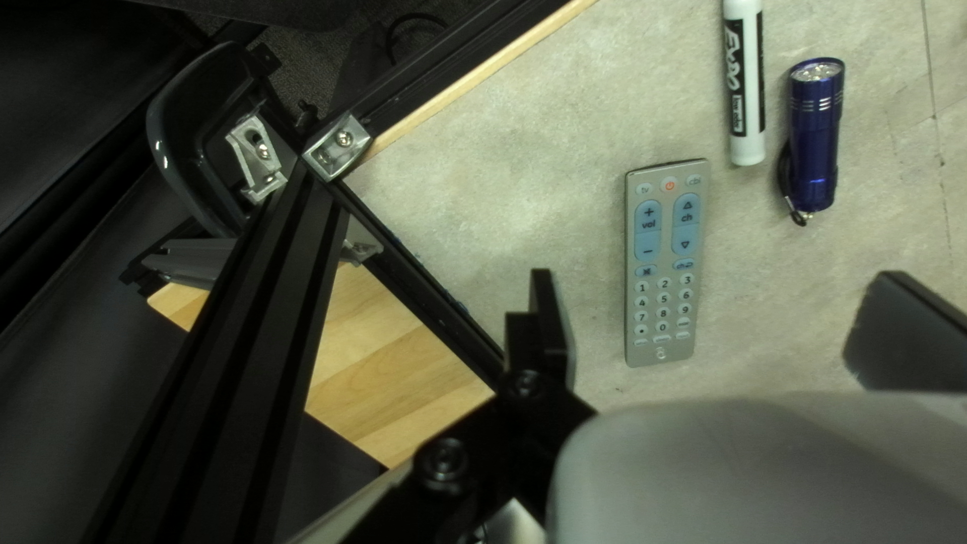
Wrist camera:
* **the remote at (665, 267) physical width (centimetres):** 4.9
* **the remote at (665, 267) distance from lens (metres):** 0.336
